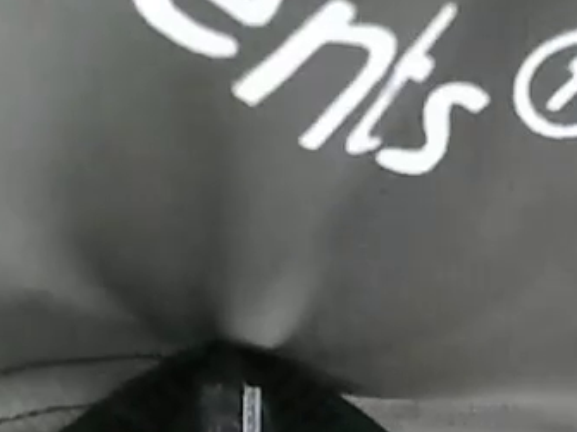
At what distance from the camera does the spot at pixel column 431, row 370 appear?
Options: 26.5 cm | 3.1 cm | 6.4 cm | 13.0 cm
13.0 cm

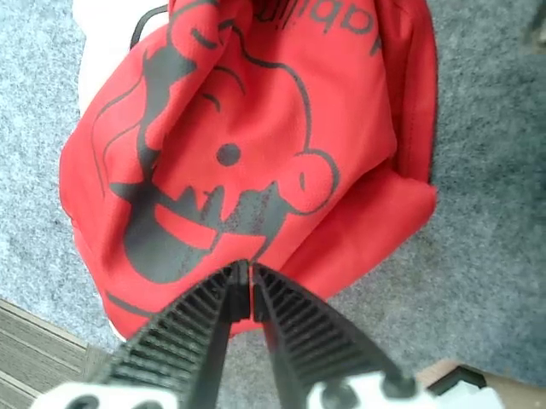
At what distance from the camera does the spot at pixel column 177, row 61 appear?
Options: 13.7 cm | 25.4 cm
13.7 cm

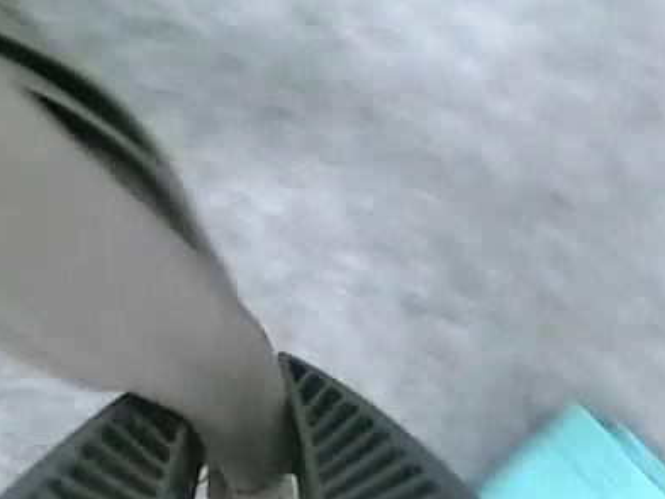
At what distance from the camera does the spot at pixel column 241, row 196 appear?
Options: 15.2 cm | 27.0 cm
27.0 cm

